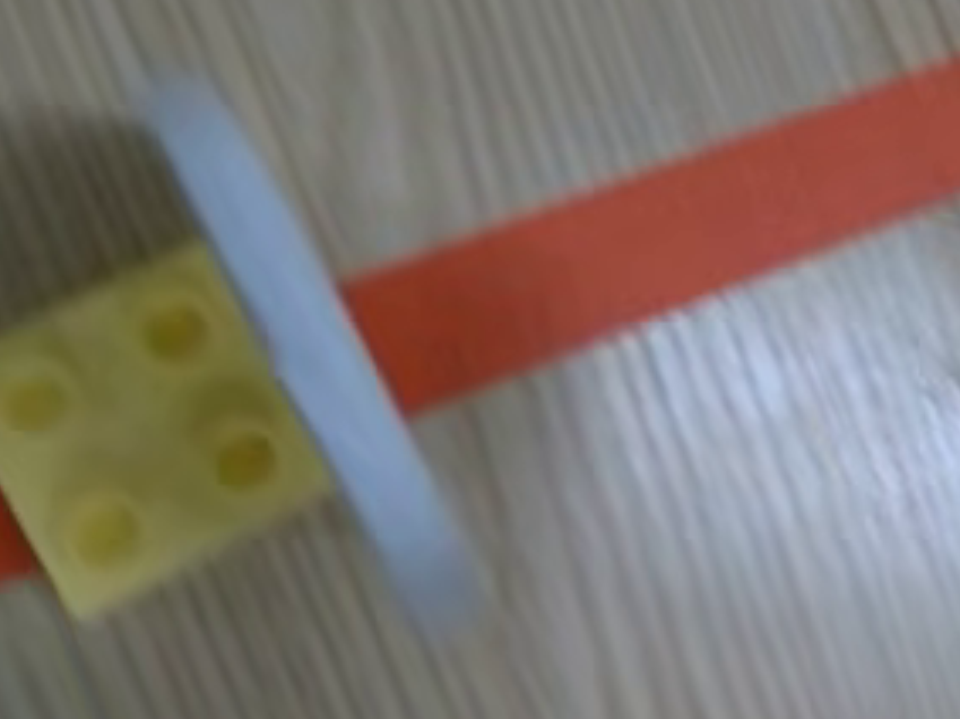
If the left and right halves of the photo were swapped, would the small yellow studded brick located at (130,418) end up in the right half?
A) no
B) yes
B
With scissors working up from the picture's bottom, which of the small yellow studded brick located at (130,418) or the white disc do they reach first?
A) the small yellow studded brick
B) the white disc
A
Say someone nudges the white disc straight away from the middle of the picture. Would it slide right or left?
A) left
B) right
A
